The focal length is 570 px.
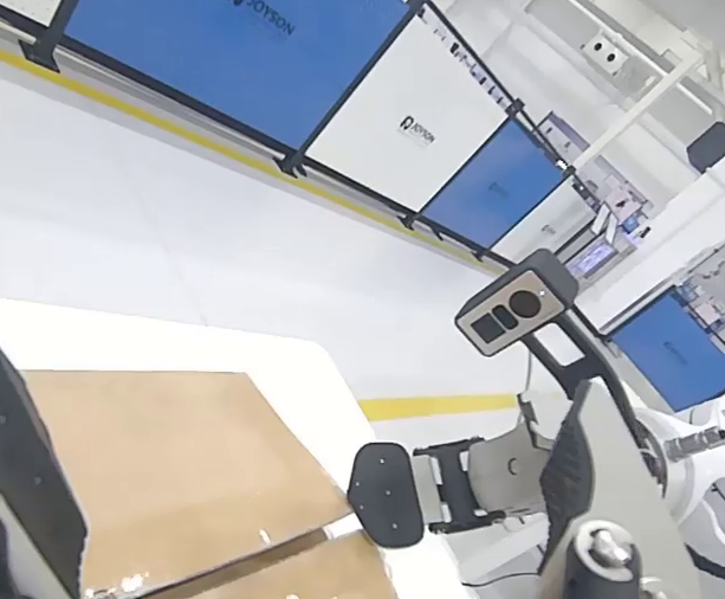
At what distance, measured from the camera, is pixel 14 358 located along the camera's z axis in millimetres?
417

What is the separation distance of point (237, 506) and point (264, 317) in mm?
1843

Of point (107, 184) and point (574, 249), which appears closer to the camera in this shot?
point (107, 184)

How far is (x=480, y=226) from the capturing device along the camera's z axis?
4660 millimetres

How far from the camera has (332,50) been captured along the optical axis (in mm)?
2867

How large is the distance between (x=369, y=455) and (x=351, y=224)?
315.0 cm

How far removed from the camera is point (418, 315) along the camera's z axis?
3.25 meters

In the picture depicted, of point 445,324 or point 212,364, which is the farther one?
point 445,324

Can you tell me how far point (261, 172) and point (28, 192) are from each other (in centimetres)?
148.4

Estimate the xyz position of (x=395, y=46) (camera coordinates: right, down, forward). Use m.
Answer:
(0.159, -1.277, 3.028)

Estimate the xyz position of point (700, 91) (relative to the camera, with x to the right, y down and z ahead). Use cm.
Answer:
(322.0, -197.8, 590.3)

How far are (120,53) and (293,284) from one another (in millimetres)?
1207

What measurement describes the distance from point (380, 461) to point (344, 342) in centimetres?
211.3

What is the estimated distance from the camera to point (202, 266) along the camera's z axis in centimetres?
201.5

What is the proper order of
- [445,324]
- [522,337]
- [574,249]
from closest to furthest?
1. [522,337]
2. [445,324]
3. [574,249]

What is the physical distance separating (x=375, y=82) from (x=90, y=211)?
1865mm

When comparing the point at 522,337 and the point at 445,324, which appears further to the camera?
the point at 445,324

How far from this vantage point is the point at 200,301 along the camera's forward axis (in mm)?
1864

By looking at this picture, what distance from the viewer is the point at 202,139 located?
2.72 m

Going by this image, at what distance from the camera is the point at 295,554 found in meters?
0.27

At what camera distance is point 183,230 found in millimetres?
2082

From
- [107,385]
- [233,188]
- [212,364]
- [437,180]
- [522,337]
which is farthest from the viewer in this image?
[437,180]

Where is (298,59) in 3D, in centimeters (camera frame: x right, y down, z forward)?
(-31.1, -114.7, 280.3)
